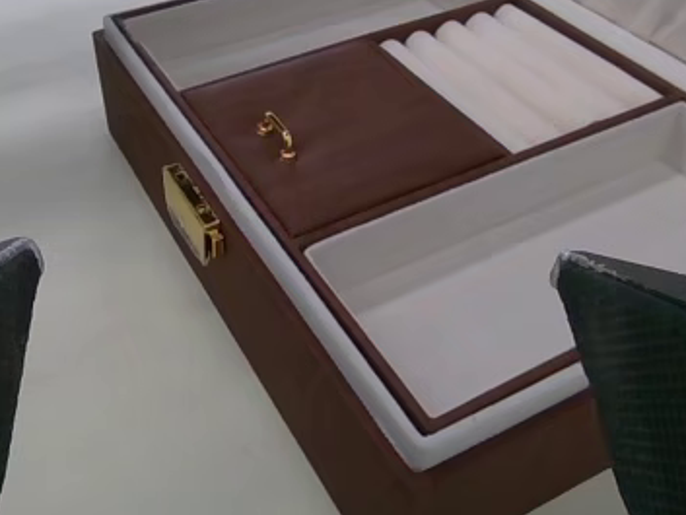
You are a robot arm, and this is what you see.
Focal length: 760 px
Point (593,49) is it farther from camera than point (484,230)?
yes

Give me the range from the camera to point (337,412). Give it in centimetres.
approx. 18.7 cm

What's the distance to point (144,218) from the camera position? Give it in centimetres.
approx. 28.9 cm

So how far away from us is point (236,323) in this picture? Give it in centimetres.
approx. 24.2 cm

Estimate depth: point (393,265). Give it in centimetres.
approx. 22.2 cm

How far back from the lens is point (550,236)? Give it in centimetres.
approx. 24.1 cm

